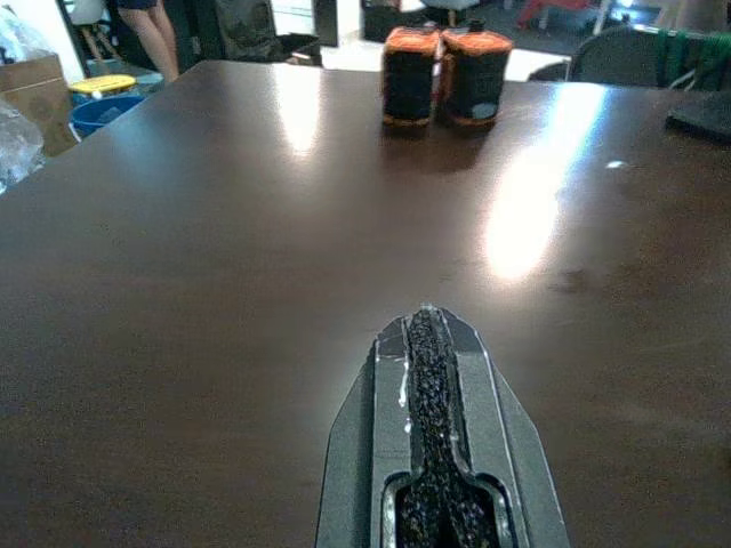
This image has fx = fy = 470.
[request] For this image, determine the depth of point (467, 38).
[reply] About 45.1 centimetres
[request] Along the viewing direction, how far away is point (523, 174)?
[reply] About 38.7 centimetres
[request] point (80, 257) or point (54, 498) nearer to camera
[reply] Point (54, 498)
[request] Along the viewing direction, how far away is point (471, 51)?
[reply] About 43.4 centimetres
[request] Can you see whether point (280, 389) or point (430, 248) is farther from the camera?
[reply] Point (430, 248)
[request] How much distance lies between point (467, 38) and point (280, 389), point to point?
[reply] About 39.7 centimetres
